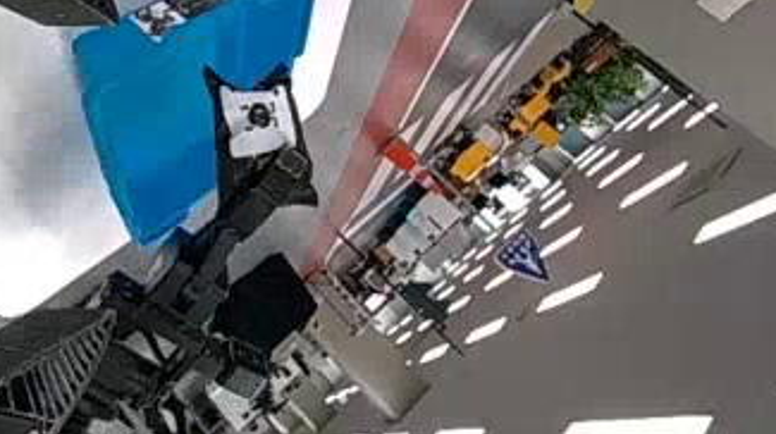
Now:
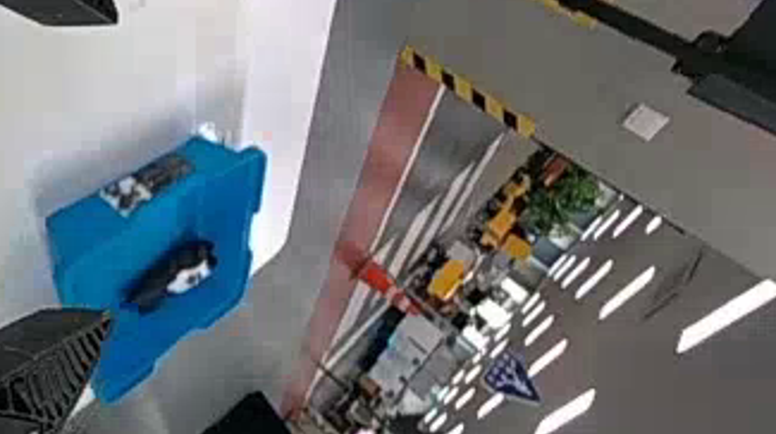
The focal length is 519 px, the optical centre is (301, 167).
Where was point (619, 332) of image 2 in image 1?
[638, 222]
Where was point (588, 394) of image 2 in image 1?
[595, 277]
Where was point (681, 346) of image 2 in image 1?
[699, 238]
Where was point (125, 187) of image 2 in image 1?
[157, 12]
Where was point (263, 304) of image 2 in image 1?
hidden
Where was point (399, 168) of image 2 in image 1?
[436, 43]
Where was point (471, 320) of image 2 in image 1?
[489, 203]
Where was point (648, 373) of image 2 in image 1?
[660, 261]
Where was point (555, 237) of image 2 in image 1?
[585, 127]
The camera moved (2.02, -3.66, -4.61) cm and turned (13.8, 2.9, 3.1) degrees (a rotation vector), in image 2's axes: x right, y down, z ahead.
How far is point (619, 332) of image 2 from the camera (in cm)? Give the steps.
Same point in image 1: (638, 222)
Lens distortion: small
With the camera's turn undone = (638, 222) rotated by (-13.8, -2.9, -3.1) degrees = (624, 332)
Shift in x = 624 - 619 = 5 px, too small to triangulate
Depth by eye ≈ 556.8 cm
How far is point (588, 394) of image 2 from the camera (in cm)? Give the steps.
Same point in image 1: (595, 277)
Lens distortion: small
With the camera's turn undone = (595, 277) rotated by (-13.8, -2.9, -3.1) degrees = (592, 395)
Shift in x = 592 - 588 = 4 px, too small to triangulate
Depth by eye ≈ 523.0 cm
